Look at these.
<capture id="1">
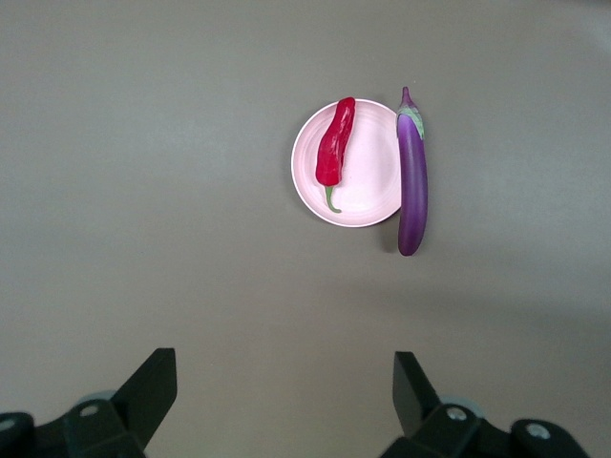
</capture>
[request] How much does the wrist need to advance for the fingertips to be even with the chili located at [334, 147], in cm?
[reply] 41.3cm
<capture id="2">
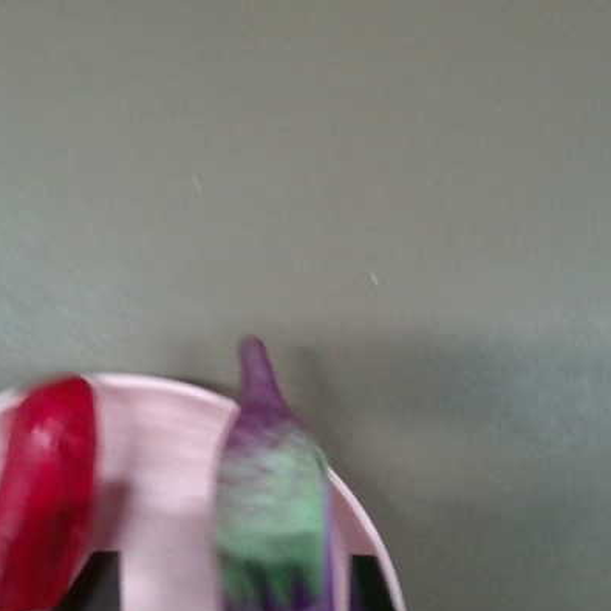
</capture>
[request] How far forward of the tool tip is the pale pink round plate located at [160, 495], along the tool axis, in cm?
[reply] 5.9cm
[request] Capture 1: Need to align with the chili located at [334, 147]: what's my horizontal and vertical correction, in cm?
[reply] 4.8cm right; 15.7cm up
